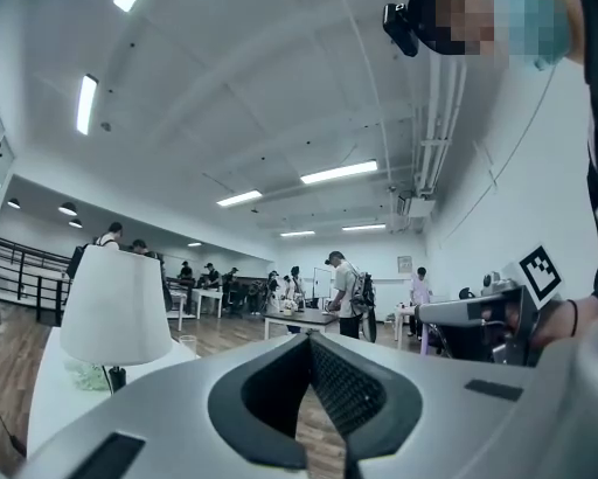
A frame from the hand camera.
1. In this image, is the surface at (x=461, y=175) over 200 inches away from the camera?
no
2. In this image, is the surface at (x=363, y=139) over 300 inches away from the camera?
no
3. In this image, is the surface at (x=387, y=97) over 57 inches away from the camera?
yes
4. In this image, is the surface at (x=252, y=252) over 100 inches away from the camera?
yes
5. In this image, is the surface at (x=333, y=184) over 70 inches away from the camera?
yes
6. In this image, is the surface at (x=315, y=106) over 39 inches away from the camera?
yes
